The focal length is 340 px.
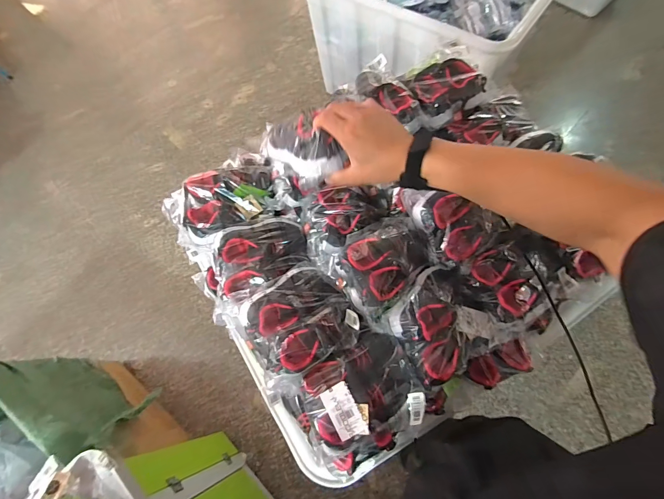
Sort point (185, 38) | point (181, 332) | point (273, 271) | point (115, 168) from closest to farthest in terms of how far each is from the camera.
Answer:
point (273, 271) < point (181, 332) < point (115, 168) < point (185, 38)

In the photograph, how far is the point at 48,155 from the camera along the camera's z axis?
6.562 feet

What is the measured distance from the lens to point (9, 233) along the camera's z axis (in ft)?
5.719

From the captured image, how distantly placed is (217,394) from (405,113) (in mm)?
1292

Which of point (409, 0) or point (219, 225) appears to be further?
point (409, 0)

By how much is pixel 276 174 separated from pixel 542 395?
138.4 centimetres

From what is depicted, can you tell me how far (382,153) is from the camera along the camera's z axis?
0.442 meters

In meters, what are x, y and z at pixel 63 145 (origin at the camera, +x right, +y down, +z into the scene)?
(-1.587, -0.613, 2.028)

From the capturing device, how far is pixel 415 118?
0.743 metres

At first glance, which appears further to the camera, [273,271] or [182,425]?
[182,425]

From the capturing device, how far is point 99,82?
7.288ft

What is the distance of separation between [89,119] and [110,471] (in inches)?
85.19

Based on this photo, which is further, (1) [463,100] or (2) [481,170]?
(1) [463,100]

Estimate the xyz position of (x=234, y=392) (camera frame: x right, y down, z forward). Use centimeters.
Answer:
(-40.3, 59.0, 141.7)

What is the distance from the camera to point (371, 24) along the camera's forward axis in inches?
54.15

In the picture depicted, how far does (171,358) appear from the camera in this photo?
145.8cm

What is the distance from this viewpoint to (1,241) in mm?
1718

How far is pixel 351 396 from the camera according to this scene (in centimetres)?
55.4

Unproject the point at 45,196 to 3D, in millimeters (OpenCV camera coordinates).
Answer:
(-1549, -285, 1854)

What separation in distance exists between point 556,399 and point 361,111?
4.957ft

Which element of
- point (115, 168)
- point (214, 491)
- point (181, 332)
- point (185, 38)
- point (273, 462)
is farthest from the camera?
point (185, 38)

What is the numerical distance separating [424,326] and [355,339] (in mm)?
122

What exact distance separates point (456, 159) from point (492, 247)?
35.8cm
